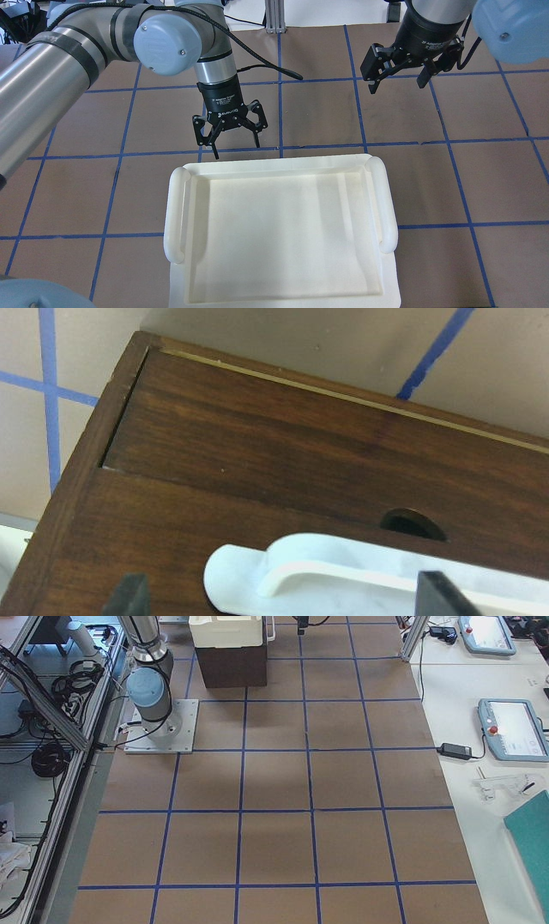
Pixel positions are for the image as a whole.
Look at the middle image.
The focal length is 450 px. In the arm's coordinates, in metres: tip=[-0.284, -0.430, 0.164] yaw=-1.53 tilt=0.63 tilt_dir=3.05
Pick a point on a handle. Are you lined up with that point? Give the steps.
Handle: pixel (358, 588)
Where the gripper would land if lowered vertically: (296, 327)
Error right in the image ≈ 0.032 m
Error up in the image ≈ -0.029 m
Image right, in the arm's axes = (cos(yaw), sin(yaw)) = (cos(-1.53), sin(-1.53)) = (0.041, -0.999)
Image up, in the arm's axes = (-sin(yaw), cos(yaw)) = (0.999, 0.041)
Move = error right × image right + error up × image up = 0.032 × (0.041, -0.999) + (-0.029) × (0.999, 0.041) = (-0.028, -0.033) m
Target = tip + move = (-0.284, -0.430) + (-0.028, -0.033) = (-0.312, -0.463) m
Distance to move = √((-0.028)² + (-0.033)²) = 0.043 m
Lined up (within 0.02 m)? 0.043 ≥ 0.02, so no
